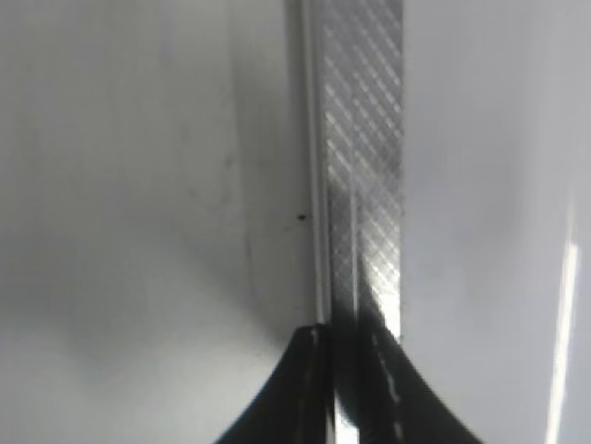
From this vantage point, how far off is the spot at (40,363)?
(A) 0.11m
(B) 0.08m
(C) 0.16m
(A) 0.11m
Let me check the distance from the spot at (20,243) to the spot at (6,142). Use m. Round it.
0.02m.
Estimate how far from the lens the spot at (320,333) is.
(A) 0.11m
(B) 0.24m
(A) 0.11m
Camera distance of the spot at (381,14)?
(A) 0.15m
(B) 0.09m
(B) 0.09m
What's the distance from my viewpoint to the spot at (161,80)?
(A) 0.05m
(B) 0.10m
(B) 0.10m
